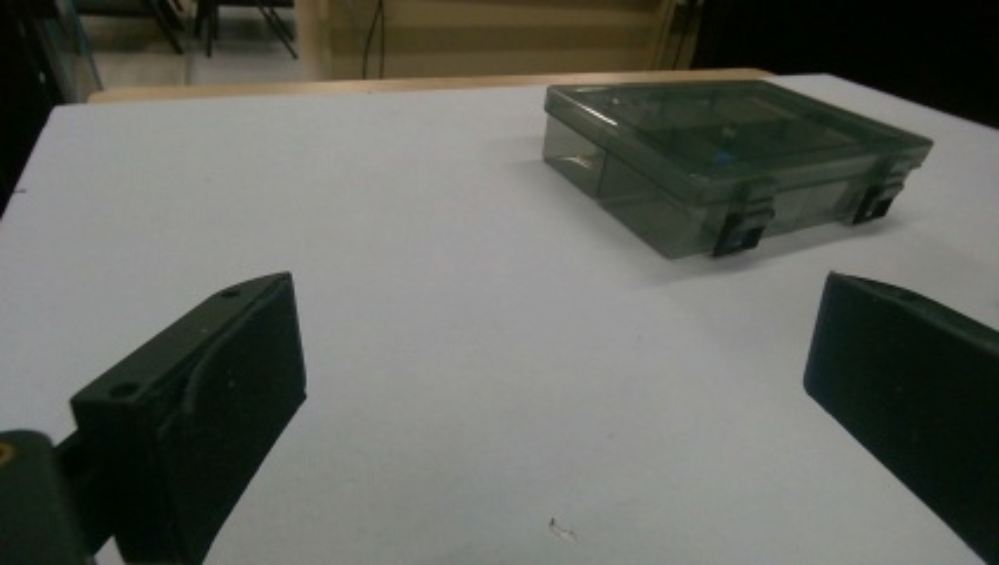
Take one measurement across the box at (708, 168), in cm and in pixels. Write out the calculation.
Real size ≈ 21.1 cm
Edge pixels: (562, 173), (920, 163)
Size in the image = sqrt((920 - 562)^2 + (173 - 163)^2) = 358 px
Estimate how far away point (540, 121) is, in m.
0.398
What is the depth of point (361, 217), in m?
0.255
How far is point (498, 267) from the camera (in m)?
0.234
